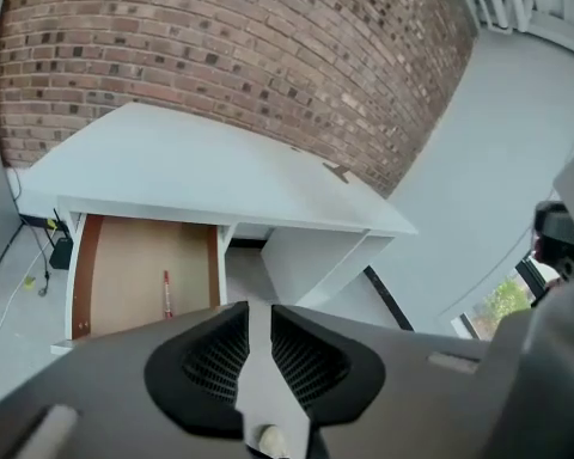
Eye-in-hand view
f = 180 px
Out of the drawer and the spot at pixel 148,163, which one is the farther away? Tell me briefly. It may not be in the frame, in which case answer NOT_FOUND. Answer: The drawer is more distant.
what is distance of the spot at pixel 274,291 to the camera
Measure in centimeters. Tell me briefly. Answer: About 110.8 centimetres from the camera.
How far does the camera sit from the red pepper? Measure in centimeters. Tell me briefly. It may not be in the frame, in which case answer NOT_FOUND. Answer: NOT_FOUND
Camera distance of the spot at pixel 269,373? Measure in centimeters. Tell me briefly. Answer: Looks like 73.8 centimetres.
